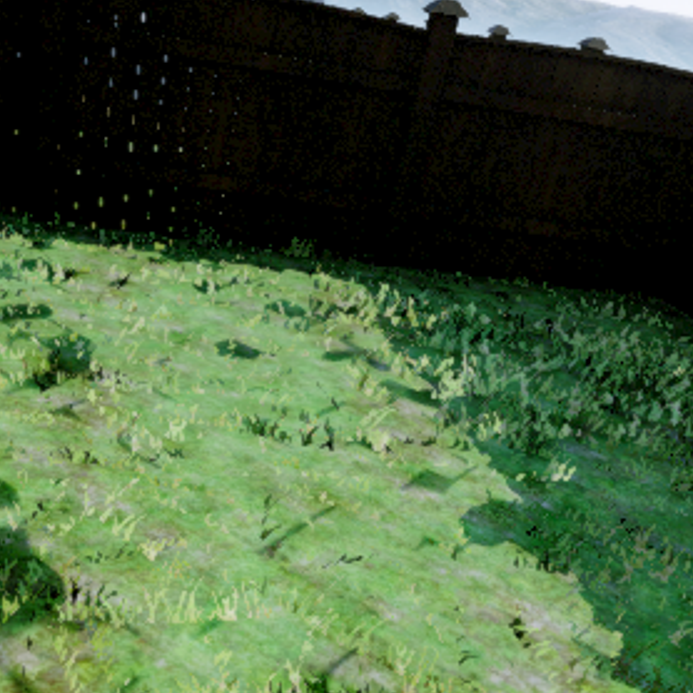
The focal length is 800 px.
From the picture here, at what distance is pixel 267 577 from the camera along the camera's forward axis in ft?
10.1

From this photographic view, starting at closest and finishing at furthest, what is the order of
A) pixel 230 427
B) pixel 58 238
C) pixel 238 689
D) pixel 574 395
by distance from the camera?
pixel 238 689, pixel 230 427, pixel 574 395, pixel 58 238

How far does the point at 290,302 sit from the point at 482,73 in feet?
9.05

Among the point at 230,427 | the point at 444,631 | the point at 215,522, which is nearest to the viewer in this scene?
the point at 444,631

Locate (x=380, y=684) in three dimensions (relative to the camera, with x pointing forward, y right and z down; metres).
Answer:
(2.70, 0.10, 1.17)

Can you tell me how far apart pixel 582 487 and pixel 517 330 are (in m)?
2.08

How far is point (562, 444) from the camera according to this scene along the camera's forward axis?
488 centimetres

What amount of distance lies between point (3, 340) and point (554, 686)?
3434mm

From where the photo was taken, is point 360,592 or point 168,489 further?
point 168,489

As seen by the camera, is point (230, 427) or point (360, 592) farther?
point (230, 427)

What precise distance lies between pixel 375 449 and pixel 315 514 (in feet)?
2.58

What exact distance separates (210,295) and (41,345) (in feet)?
5.44

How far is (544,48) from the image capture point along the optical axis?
24.0 ft

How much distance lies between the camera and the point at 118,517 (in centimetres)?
320

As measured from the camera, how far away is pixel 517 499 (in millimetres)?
4071

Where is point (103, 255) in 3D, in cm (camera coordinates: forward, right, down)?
(632, -199, -72)

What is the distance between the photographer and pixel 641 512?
14.2 feet

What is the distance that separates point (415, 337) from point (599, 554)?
2458 millimetres

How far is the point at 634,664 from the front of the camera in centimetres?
315

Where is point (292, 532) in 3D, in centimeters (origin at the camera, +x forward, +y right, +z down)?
(341, -25, 82)

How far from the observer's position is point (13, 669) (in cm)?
234

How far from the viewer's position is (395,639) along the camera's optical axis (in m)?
2.94
